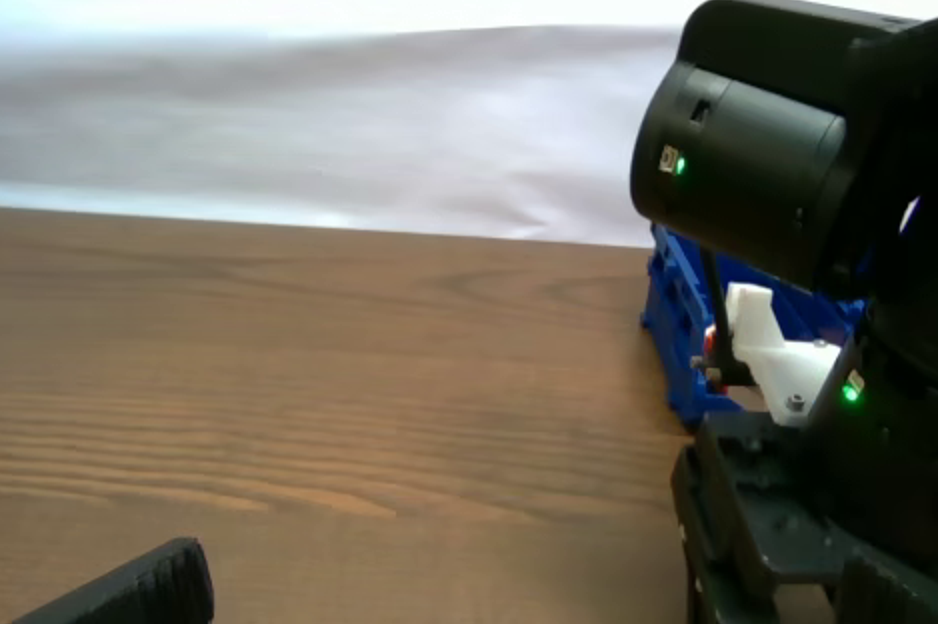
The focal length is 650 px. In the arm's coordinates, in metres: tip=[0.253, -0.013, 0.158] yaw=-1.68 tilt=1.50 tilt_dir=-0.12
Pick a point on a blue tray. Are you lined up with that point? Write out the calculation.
Blue tray: at (673, 343)
Spot straight below the gripper: below the picture
Error right in the picture ≈ 0.095 m
Error up in the picture ≈ 0.295 m
Picture right, in the arm's axes = (cos(yaw), sin(yaw)) = (cos(-1.68), sin(-1.68)) = (-0.109, -0.994)
Picture up, in the arm's axes = (-sin(yaw), cos(yaw)) = (0.994, -0.109)
Move = error right × picture right + error up × picture up = 0.095 × (-0.109, -0.994) + 0.295 × (0.994, -0.109) = (0.283, -0.127) m
Goal = tip + move = (0.253, -0.013) + (0.283, -0.127) = (0.536, -0.140) m
Distance to move = √(0.283² + (-0.127)²) = 0.310 m
Lined up (within 0.02 m)? 0.310 ≥ 0.02, so no
